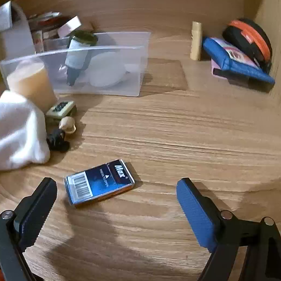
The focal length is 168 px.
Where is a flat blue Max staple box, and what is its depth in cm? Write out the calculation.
Location: (99, 186)
Edge pixels: (67, 194), (130, 172)
Apparent span = √((130 − 67)² + (194 − 172)²) = 67 px
Actual span ≈ 5.0 cm
Distance = focal length × actual span / apparent span = 168 × 5.0 / 67 = 12.5 cm
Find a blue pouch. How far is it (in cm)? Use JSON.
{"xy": [235, 64], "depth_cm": 21.1}
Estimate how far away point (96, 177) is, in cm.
12.5
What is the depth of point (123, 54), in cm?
18.7
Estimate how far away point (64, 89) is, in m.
0.251
